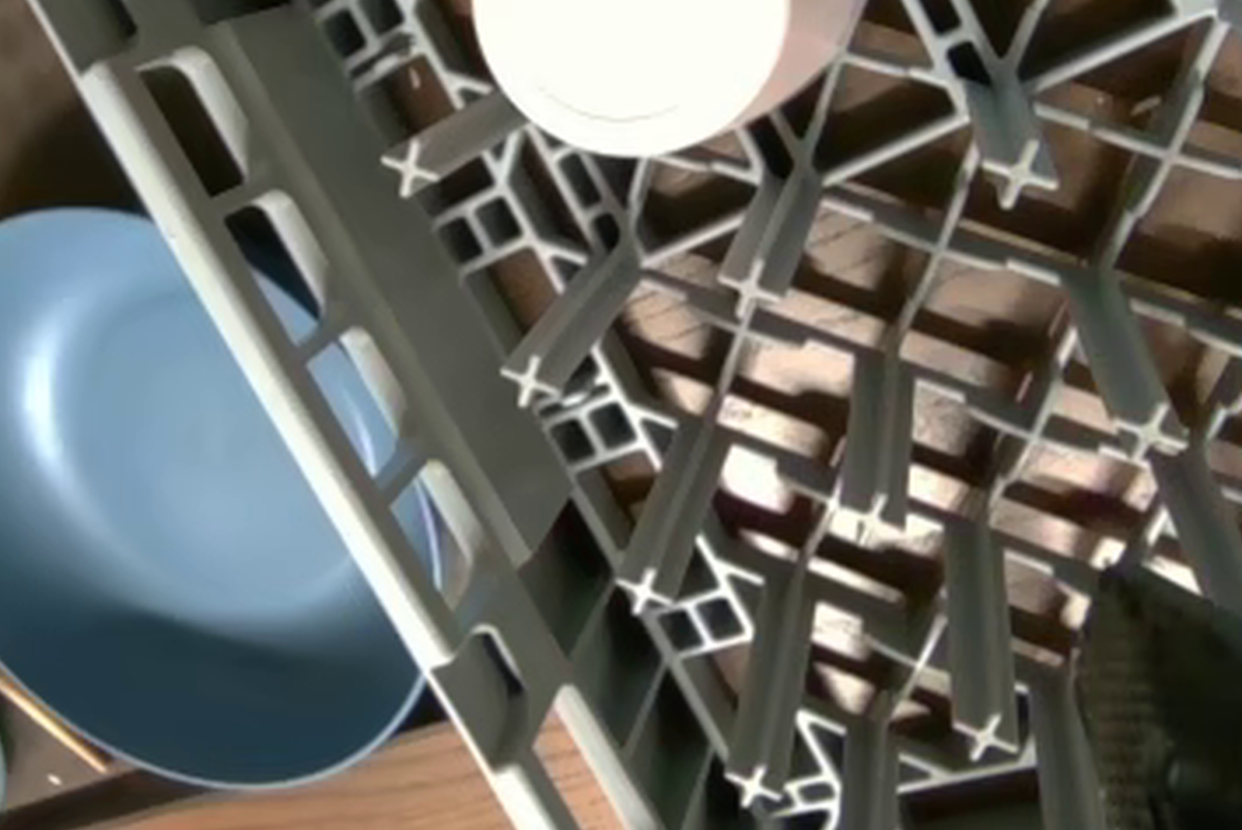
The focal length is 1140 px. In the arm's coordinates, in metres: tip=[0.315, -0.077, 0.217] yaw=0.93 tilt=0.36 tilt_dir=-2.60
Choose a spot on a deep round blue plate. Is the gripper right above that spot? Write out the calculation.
Deep round blue plate: at (127, 534)
Spot straight below the gripper: (779, 156)
Error right in the image ≈ -0.225 m
Error up in the image ≈ -0.163 m
Image right, in the arm's axes = (cos(yaw), sin(yaw)) = (cos(0.93), sin(0.93)) = (0.598, 0.802)
Image up, in the arm's axes = (-sin(yaw), cos(yaw)) = (-0.802, 0.598)
Move = error right × image right + error up × image up = -0.225 × (0.598, 0.802) + (-0.163) × (-0.802, 0.598) = (-0.004, -0.278) m
Goal = tip + move = (0.315, -0.077) + (-0.004, -0.278) = (0.311, -0.355) m
Length of the move = √((-0.004)² + (-0.278)²) = 0.278 m
Lined up (within 0.02 m)? 0.278 ≥ 0.02, so no
